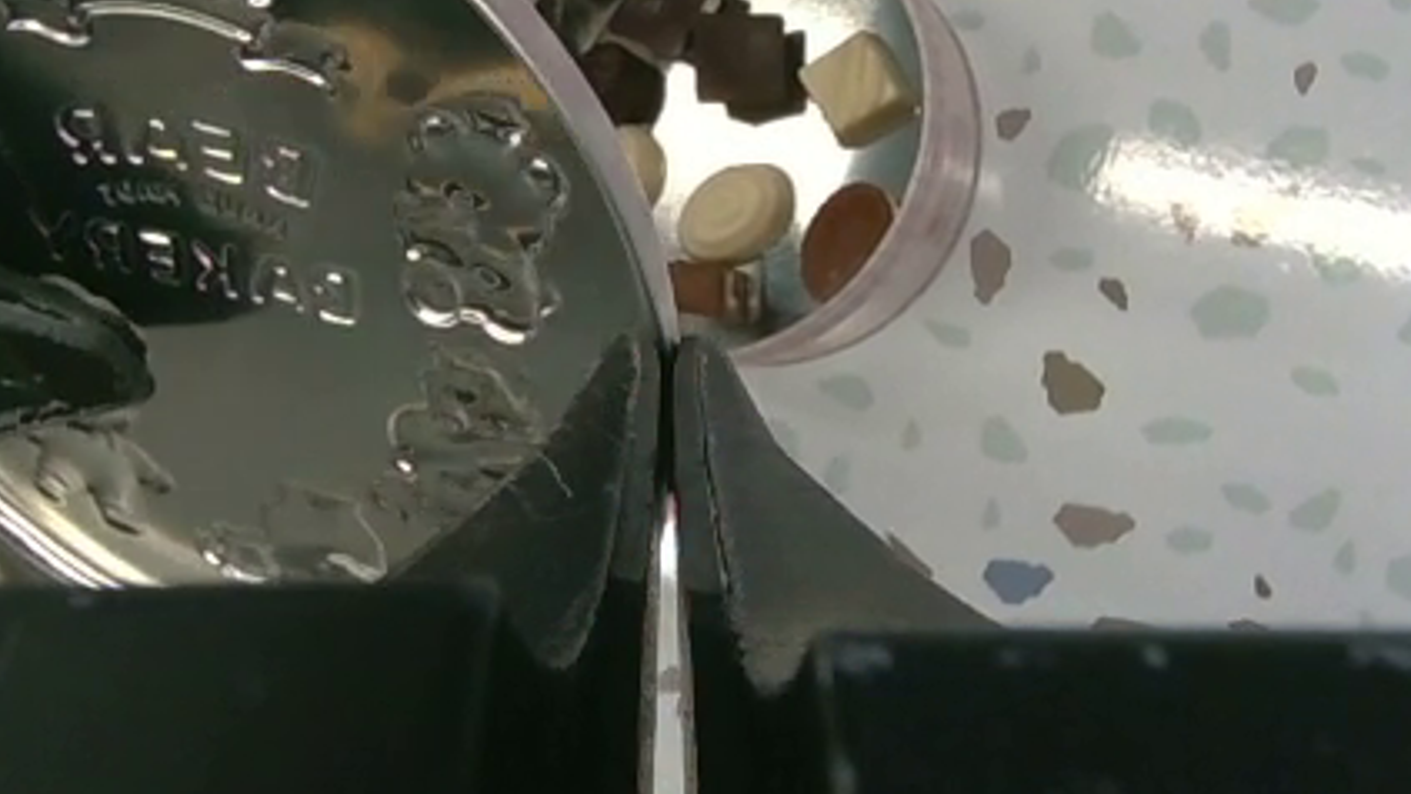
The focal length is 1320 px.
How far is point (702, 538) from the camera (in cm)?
8.9
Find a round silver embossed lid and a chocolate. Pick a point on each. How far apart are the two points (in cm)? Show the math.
Round silver embossed lid: at (95, 25), depth ≈ 15.8 cm
Chocolate: at (848, 225), depth ≈ 37.0 cm
Gap across the image ≈ 12.1 cm
Depth gap = 37.0 - 15.8 = 21.2 cm
Total distance = sqrt(gap across the image^2 + depth gap^2) = sqrt(12.1^2 + 21.2^2) = 24.4 cm
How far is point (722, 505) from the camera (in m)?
0.09
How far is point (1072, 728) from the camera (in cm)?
3.2
